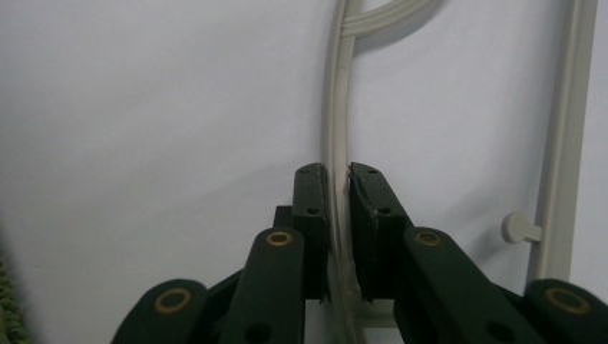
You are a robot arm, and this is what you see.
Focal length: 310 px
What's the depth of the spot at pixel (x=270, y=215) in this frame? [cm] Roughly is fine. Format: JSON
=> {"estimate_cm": 11}
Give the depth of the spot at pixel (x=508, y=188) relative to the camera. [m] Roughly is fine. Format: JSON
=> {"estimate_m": 0.12}
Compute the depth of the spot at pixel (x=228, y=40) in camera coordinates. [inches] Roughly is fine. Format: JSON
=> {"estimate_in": 5}
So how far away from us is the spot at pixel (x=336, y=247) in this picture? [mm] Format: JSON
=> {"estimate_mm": 89}
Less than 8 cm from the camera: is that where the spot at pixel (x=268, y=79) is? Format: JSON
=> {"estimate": false}
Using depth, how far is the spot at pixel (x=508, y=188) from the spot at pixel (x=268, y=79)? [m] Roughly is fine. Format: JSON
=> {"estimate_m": 0.10}
